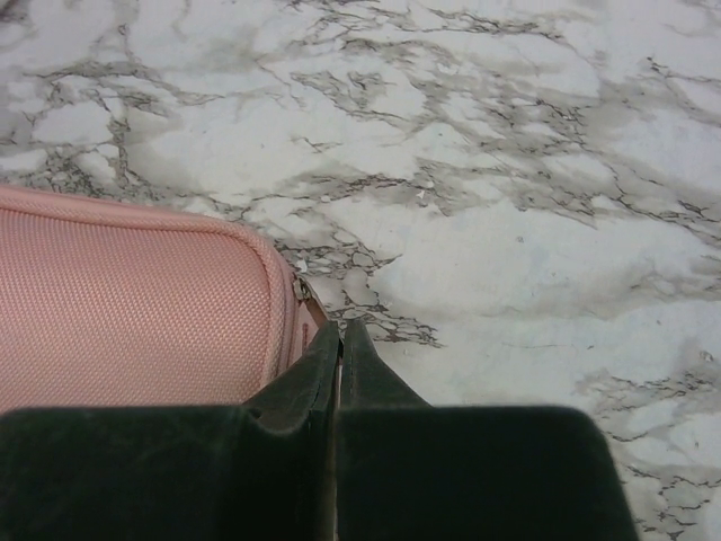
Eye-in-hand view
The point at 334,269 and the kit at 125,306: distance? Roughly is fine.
0.13 meters
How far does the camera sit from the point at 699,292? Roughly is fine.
0.25 meters
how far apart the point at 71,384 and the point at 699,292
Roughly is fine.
0.30 meters
